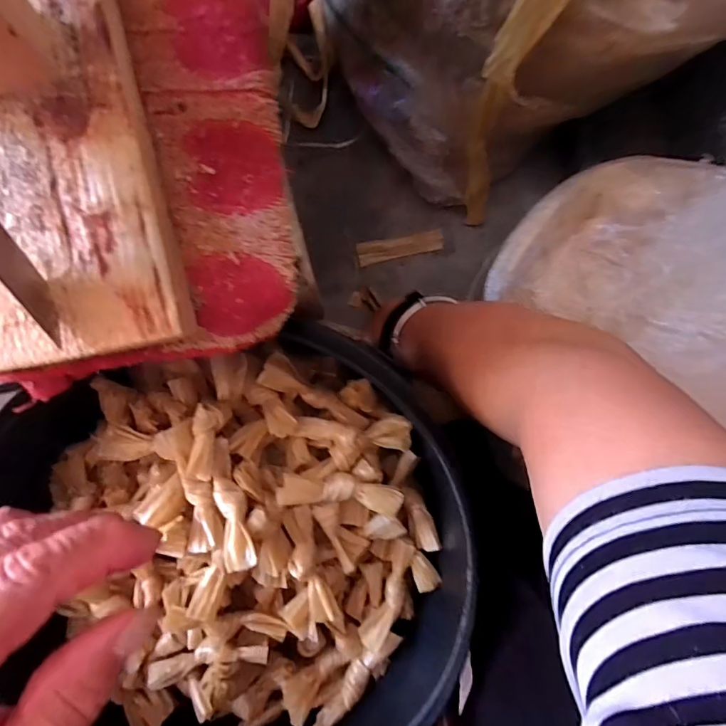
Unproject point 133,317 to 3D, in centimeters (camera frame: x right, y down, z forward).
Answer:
(-7.5, -1.5, 14.5)

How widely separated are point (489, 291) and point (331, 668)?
12.21 inches

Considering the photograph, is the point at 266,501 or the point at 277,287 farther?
the point at 266,501

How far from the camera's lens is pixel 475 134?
475 mm

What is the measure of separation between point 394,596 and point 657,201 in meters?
0.32

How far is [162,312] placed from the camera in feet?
0.48

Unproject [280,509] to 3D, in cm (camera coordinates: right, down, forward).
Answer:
(-5.3, 9.4, 28.5)

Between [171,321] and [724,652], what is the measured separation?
181mm

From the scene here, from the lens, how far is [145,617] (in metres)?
0.14

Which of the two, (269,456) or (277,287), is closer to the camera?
(277,287)

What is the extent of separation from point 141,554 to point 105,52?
16.3 cm

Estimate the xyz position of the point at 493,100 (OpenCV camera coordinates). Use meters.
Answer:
(0.123, -0.246, 0.420)

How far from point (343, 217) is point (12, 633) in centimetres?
55.4

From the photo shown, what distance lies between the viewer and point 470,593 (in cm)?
27.2

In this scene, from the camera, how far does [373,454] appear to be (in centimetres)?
31.4

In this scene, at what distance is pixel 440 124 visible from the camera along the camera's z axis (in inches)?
20.24

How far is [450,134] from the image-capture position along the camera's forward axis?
1.700 ft

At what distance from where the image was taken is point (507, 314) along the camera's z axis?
0.888 feet

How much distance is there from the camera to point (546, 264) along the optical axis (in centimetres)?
31.5

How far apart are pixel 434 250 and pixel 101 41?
0.50m

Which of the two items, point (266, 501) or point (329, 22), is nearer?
point (266, 501)

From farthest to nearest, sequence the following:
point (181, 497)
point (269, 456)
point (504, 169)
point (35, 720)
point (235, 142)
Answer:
1. point (504, 169)
2. point (269, 456)
3. point (181, 497)
4. point (235, 142)
5. point (35, 720)

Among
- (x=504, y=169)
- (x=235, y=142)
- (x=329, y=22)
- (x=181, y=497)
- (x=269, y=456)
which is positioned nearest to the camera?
(x=235, y=142)
